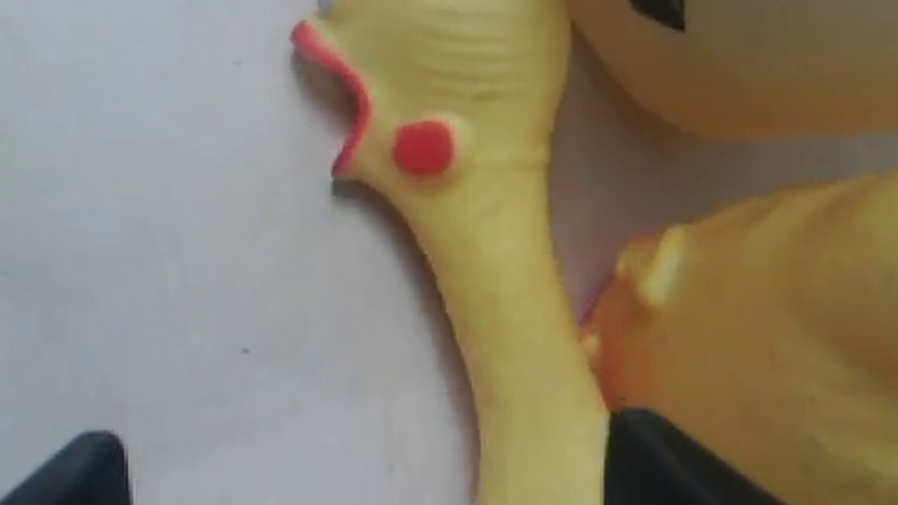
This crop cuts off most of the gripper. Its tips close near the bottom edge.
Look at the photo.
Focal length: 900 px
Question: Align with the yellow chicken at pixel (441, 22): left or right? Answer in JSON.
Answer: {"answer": "right"}

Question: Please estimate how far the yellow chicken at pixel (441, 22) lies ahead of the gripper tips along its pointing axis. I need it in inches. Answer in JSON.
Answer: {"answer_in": 3.2}

